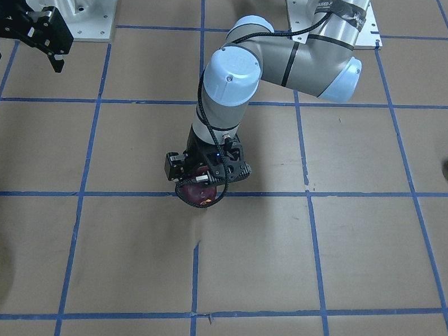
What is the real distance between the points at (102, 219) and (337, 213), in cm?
49.7
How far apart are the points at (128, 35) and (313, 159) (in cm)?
59.0
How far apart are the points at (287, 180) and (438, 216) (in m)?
0.335
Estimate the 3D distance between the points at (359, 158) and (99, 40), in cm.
73.2
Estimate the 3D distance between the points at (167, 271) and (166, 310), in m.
0.070
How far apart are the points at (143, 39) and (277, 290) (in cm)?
71.4
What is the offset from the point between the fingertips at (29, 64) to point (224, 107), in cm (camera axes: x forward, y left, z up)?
-0.1, -28.3, -6.3
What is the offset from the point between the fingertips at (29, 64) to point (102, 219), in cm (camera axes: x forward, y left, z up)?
24.8, -2.5, -27.8
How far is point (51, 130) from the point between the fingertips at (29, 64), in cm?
37.4
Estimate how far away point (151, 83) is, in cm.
99.3
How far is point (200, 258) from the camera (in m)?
0.783
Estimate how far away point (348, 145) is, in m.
0.932
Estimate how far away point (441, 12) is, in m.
1.170
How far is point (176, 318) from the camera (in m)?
0.727
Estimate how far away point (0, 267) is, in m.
0.763
